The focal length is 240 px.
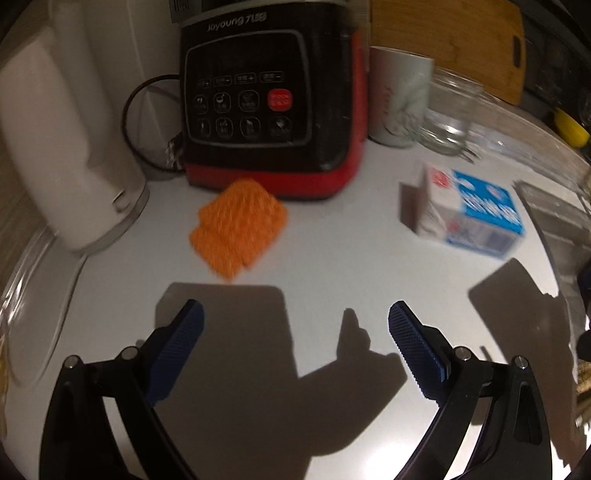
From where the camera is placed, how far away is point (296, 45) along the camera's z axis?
0.130 m

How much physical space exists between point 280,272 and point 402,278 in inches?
3.68

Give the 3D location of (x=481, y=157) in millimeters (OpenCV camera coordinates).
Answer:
(311, -139, 289)

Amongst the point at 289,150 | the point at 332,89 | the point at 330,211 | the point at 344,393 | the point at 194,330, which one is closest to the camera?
the point at 194,330

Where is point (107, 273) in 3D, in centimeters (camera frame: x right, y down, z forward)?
(-19.0, 3.4, 18.2)

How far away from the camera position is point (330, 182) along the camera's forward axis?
0.202m

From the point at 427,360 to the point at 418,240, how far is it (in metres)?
0.140

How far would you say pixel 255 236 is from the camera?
17.0 cm

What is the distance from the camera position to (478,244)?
16.7 cm

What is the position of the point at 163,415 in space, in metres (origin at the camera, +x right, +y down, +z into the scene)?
(-0.087, 0.116, 0.106)

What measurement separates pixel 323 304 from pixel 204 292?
9.0cm

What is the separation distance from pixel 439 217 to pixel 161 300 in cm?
23.5

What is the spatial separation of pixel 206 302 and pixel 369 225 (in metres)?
0.150

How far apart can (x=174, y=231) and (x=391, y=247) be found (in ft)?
0.661

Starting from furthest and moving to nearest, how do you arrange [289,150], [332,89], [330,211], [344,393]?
[330,211], [289,150], [332,89], [344,393]

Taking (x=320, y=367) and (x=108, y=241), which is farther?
(x=108, y=241)

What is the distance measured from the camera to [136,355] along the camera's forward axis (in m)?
0.062

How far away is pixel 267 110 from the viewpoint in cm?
16.6

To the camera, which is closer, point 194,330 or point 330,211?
point 194,330

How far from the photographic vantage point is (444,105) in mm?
249

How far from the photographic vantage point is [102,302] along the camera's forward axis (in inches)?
6.34

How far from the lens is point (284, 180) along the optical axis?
202 millimetres

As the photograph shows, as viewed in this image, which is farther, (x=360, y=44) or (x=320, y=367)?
(x=360, y=44)
